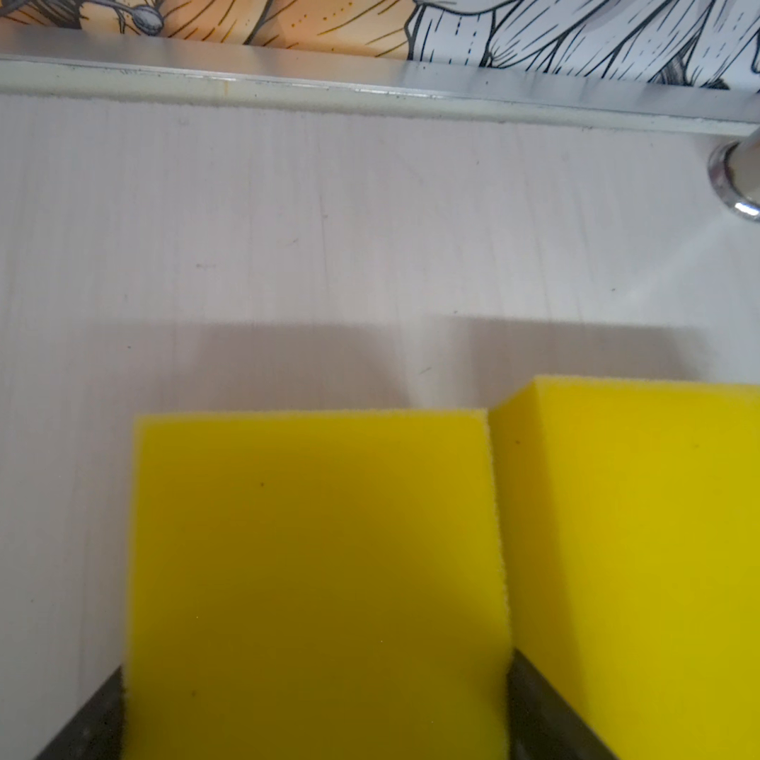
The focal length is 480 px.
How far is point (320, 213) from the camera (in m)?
0.14
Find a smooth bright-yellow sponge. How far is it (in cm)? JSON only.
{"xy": [318, 614], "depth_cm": 8.0}
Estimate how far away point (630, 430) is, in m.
0.11
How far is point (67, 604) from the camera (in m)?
0.11
